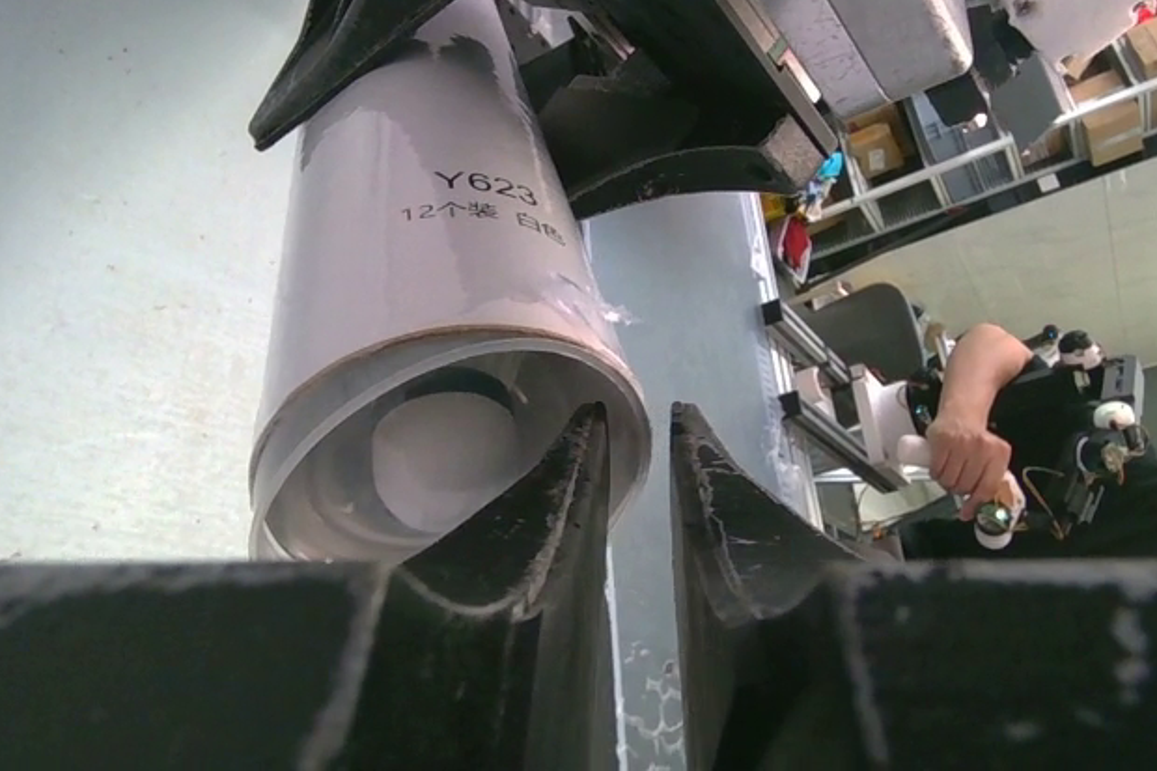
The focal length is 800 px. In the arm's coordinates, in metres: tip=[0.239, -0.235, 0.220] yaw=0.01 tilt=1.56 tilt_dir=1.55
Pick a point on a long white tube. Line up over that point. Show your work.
Long white tube: at (441, 350)
Spot straight below the gripper: (39, 620)
Gap right in the picture ≈ -0.041 m (measured in the arm's xy plane; from this camera angle, the point appears right of the landing spot)
Gap up in the picture ≈ -0.006 m (measured in the arm's xy plane; from this camera angle, the point appears above the landing spot)
Picture right, in the arm's axes = (cos(yaw), sin(yaw)) = (cos(0.01), sin(0.01)) = (1.000, 0.010)
Picture up, in the arm's axes = (-sin(yaw), cos(yaw)) = (-0.010, 1.000)
Move = gap right × picture right + gap up × picture up = -0.041 × (1.000, 0.010) + (-0.006) × (-0.010, 1.000) = (-0.041, -0.006) m
Target = tip + move = (0.239, -0.235) + (-0.041, -0.006) = (0.198, -0.241) m
Distance to move = √((-0.041)² + (-0.006)²) = 0.041 m
Already lined up (within 0.02 m)? 0.041 ≥ 0.02, so no
